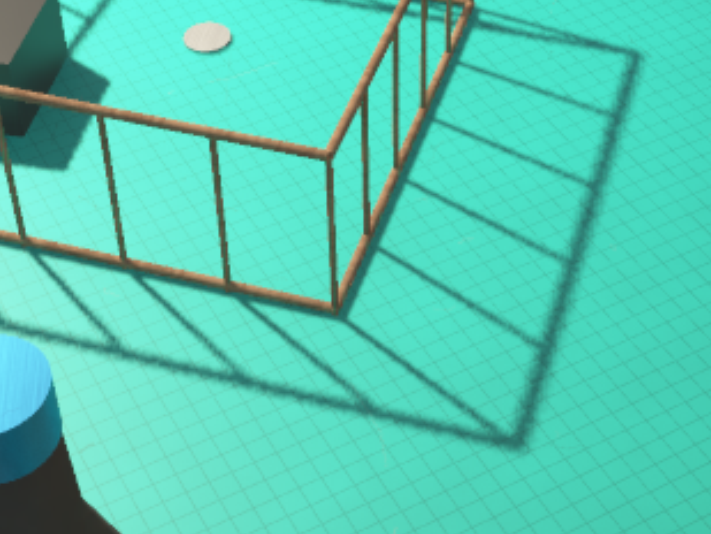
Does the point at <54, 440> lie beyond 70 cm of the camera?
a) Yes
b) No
b
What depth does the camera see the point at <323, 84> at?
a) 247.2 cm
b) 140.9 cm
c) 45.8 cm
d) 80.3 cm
d
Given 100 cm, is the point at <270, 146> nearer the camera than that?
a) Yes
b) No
a
